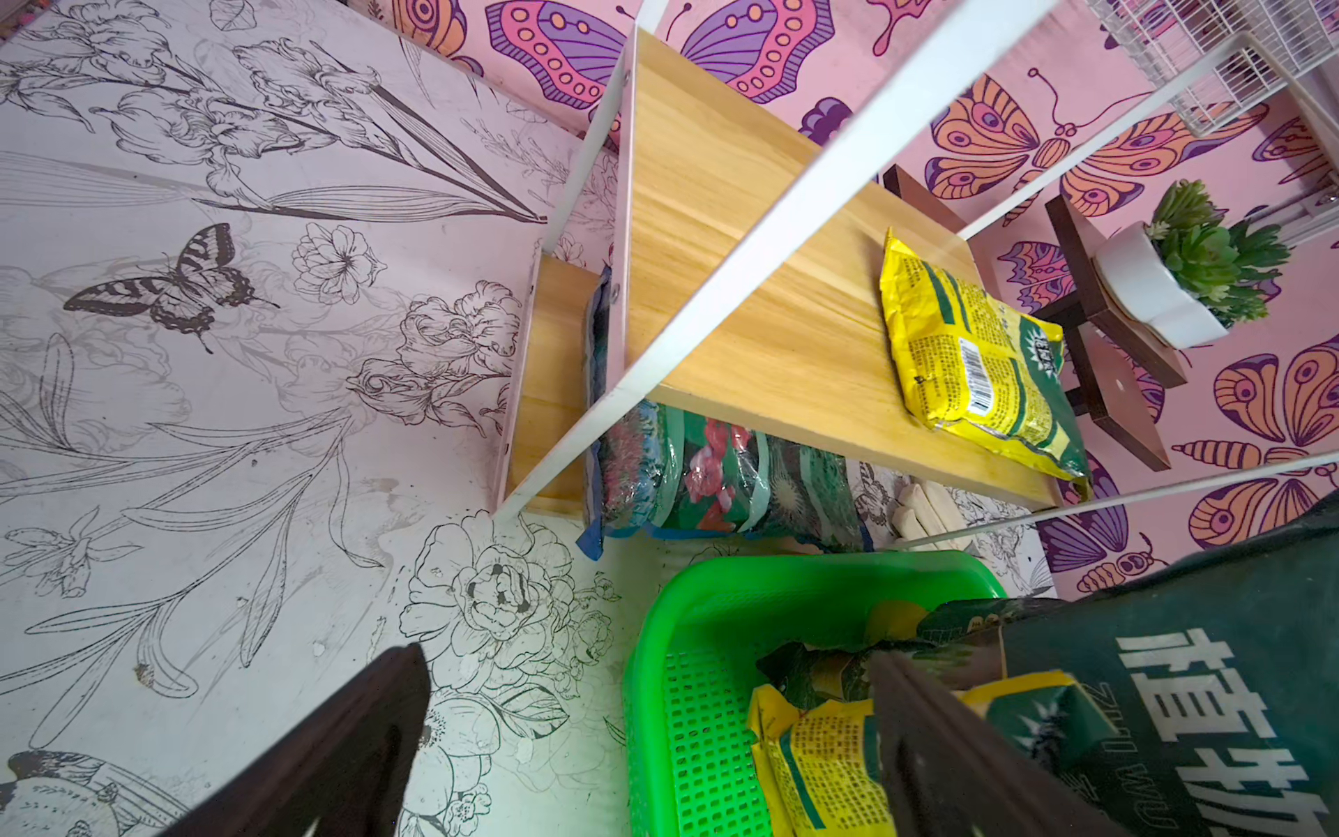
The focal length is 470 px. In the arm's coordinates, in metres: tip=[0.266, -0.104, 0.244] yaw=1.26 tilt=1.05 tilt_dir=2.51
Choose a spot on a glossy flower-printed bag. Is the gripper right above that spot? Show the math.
Glossy flower-printed bag: at (710, 478)
Where the gripper would land: (452, 682)
Offset right in the image ≈ 0.115 m
Offset up in the image ≈ 0.104 m
Image right, in the arm's axes = (cos(yaw), sin(yaw)) = (cos(1.26), sin(1.26)) = (0.306, 0.952)
Image up, in the arm's axes = (-sin(yaw), cos(yaw)) = (-0.952, 0.306)
Move = offset right · image right + offset up · image up = 0.115 · (0.306, 0.952) + 0.104 · (-0.952, 0.306) = (-0.064, 0.141) m
Target = tip + move = (0.266, -0.104) + (-0.064, 0.141) = (0.202, 0.037) m
Distance to move = √((-0.064)² + 0.141²) = 0.155 m
Lined up (within 0.02 m)? 0.155 ≥ 0.02, so no
